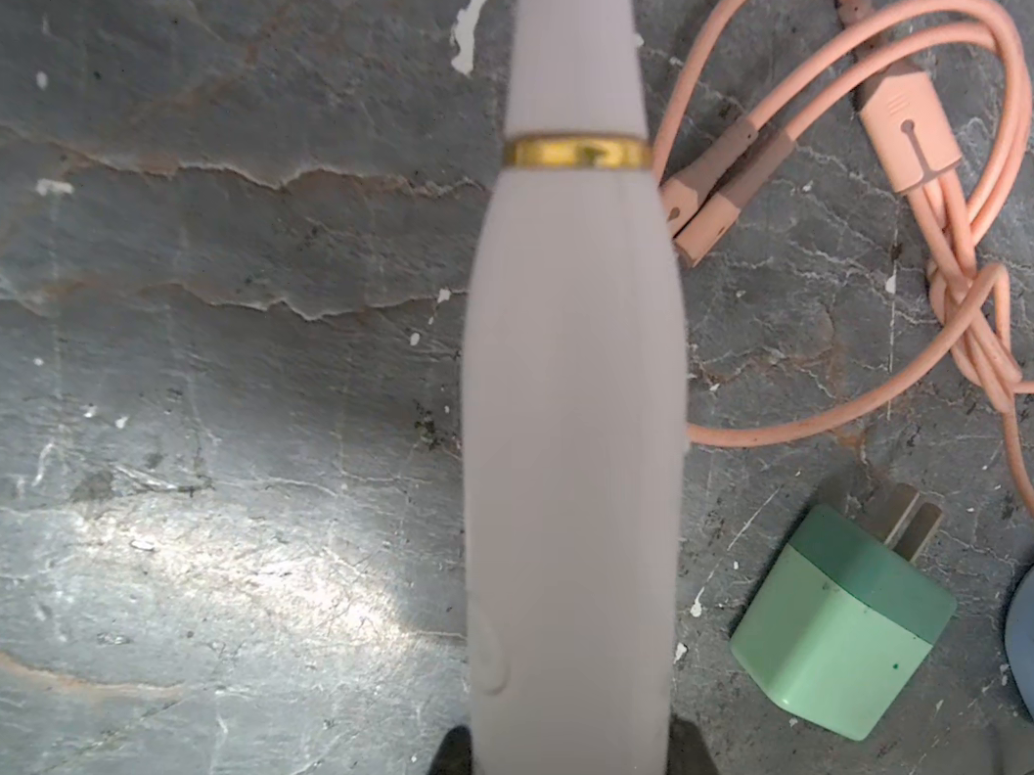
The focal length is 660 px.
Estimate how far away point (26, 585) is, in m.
0.117
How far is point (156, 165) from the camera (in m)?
0.107
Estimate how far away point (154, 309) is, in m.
0.112
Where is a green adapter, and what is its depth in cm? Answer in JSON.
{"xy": [844, 618], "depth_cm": 15.9}
